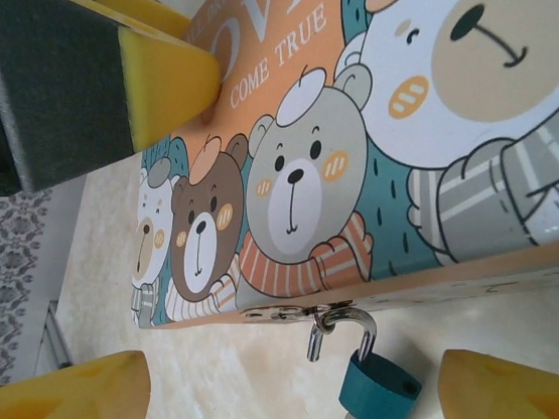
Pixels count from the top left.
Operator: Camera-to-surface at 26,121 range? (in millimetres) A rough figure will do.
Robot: 106
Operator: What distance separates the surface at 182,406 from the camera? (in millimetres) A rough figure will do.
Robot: 266
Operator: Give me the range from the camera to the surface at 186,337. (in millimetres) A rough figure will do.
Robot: 279
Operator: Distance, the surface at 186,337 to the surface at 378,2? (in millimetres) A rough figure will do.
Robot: 252
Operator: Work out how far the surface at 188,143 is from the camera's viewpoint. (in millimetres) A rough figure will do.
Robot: 152
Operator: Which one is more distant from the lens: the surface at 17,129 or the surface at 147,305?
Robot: surface at 147,305
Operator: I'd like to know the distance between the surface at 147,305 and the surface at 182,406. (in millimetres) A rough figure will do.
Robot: 149
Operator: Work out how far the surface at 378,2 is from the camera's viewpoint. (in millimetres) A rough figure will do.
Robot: 85
